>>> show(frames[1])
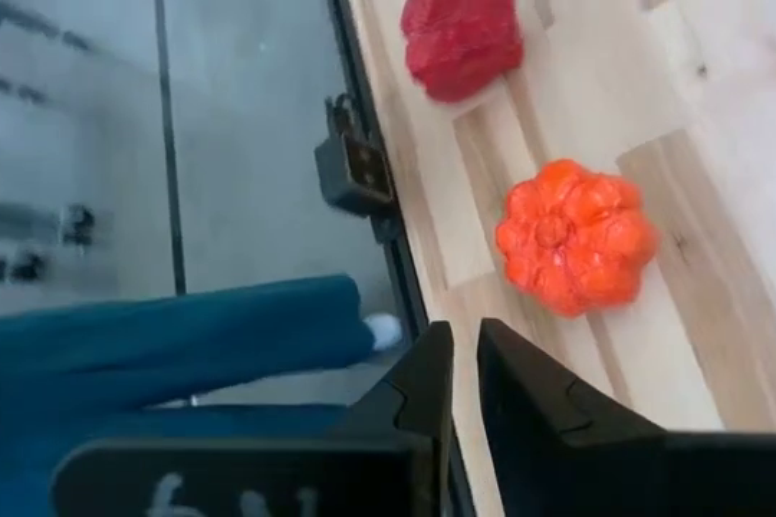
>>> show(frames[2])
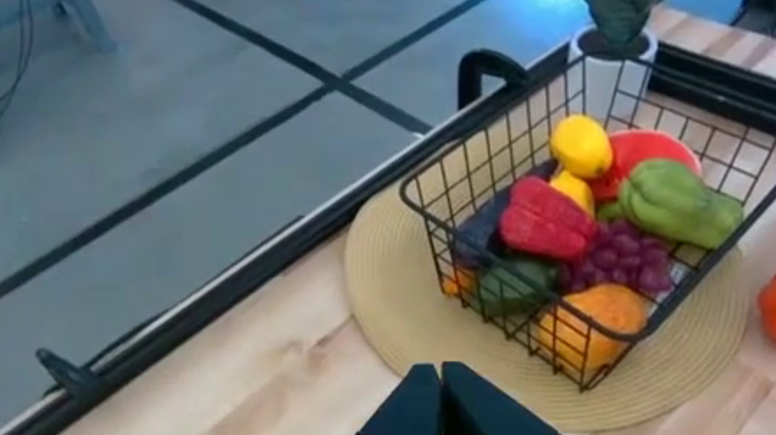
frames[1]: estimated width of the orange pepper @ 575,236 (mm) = 69
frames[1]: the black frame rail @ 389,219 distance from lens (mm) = 335
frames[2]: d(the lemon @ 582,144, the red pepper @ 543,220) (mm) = 116
